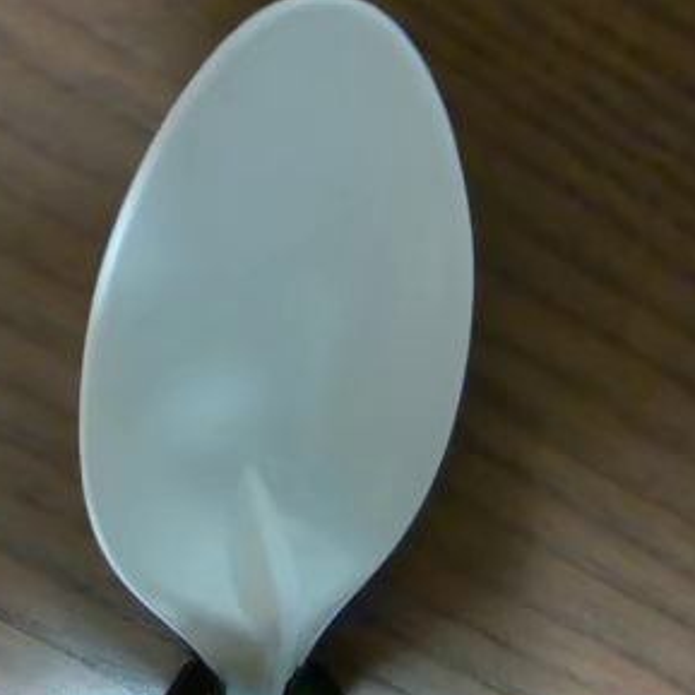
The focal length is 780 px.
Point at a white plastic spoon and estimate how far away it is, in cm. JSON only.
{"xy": [277, 354], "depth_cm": 7.8}
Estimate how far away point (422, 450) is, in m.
0.083
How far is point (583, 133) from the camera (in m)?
0.077
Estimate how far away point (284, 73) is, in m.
0.071
